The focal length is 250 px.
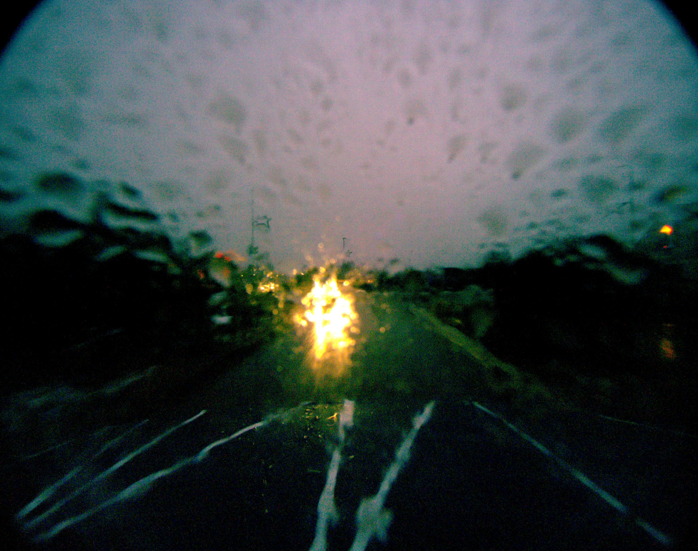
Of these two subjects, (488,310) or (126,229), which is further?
(126,229)

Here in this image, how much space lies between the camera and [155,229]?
14097 millimetres

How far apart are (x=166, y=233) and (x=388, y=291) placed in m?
16.4

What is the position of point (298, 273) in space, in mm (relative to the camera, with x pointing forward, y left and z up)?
(59034, 12424, 1188)

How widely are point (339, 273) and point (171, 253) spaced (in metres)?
43.2

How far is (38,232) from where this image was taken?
10.3m

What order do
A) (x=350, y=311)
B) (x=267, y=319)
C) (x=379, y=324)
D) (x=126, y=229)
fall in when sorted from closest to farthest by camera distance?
(x=379, y=324)
(x=267, y=319)
(x=350, y=311)
(x=126, y=229)

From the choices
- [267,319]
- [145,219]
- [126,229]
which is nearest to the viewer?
[267,319]

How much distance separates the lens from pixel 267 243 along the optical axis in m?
14.4

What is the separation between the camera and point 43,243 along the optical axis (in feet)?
34.2

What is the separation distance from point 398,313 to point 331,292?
7019 millimetres

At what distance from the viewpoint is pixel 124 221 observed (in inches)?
550

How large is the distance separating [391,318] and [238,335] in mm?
5469

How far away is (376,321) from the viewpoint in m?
9.02

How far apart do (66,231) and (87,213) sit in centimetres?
176

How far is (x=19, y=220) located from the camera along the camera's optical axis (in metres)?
10.3

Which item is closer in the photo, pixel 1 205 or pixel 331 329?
pixel 331 329

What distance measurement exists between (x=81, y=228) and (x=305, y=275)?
180 ft

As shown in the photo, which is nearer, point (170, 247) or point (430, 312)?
point (430, 312)

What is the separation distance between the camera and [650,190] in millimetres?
9357

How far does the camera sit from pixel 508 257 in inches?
171

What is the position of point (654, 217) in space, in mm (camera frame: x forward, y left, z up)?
(9331, -11587, 2311)

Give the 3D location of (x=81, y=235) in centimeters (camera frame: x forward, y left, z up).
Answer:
(1223, 1343, 215)
